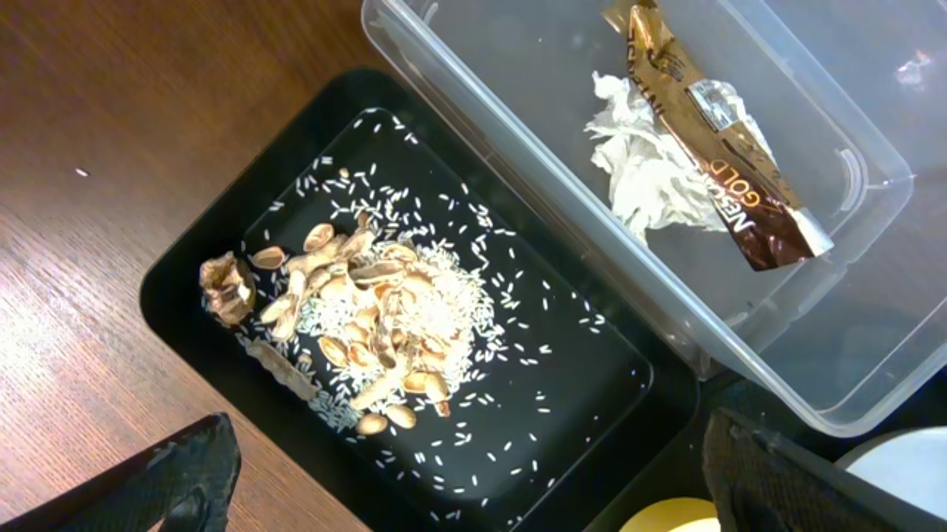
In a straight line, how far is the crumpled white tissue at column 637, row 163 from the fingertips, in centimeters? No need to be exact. 22 centimeters
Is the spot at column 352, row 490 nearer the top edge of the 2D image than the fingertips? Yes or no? no
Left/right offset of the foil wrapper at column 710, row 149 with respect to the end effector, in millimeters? 123 millimeters to the right
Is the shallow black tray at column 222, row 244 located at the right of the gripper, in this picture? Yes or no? no
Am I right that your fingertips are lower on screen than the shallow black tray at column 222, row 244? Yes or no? yes
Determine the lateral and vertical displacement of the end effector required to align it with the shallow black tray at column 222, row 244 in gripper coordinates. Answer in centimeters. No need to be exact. 15 centimeters to the left; 4 centimeters down
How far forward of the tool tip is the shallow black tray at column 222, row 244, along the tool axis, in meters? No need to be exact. 0.19 meters
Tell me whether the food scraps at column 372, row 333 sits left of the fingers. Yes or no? yes
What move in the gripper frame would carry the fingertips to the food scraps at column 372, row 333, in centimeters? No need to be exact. 6 centimeters to the left; 9 centimeters down; 17 centimeters forward
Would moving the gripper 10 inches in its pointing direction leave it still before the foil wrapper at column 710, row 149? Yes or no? no
